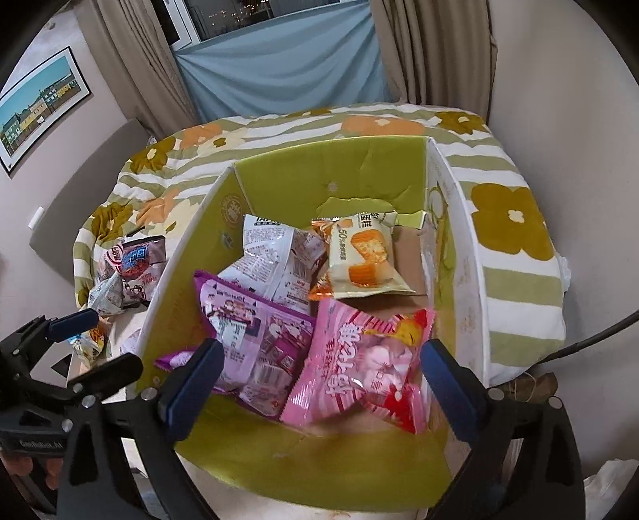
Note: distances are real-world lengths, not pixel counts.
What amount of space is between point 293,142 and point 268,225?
0.696m

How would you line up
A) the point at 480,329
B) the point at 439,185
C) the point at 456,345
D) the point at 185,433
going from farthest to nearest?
the point at 439,185 > the point at 456,345 > the point at 480,329 > the point at 185,433

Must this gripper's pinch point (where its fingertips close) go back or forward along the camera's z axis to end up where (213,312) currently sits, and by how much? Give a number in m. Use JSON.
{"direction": "forward", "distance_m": 0.061}

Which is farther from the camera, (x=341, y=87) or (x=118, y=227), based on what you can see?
(x=341, y=87)

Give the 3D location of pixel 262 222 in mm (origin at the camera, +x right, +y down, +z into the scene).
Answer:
(-62, -57, 266)

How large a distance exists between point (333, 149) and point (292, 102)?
127.3cm

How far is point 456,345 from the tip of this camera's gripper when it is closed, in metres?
0.092

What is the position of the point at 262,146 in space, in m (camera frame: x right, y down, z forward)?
(-0.218, -0.497, 0.853)

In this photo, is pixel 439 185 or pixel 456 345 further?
pixel 439 185

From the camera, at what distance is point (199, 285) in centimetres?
21.4

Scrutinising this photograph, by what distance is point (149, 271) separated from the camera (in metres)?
0.329

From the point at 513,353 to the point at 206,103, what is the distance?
1.869 meters

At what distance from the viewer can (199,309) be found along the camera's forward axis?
0.706 ft

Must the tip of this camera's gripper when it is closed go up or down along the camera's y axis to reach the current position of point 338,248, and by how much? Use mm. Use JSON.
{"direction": "up", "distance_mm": 61}

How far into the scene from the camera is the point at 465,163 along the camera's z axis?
582 millimetres

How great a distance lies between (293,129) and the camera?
0.866 m

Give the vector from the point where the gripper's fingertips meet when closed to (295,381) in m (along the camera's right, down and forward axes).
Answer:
(-0.022, 0.062, 0.081)

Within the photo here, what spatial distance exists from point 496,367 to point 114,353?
0.735m

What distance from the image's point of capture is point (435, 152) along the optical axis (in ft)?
0.651

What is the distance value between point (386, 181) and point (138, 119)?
5.797 ft

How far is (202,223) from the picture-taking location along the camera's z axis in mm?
236

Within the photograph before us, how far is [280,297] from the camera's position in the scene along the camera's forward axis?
9.49 inches

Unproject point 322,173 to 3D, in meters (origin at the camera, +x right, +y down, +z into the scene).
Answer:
(0.004, -0.119, 0.276)

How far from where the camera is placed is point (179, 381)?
7.2cm

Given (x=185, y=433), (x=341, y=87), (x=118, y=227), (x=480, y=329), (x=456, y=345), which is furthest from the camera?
(x=341, y=87)

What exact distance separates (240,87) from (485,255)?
1.507 meters
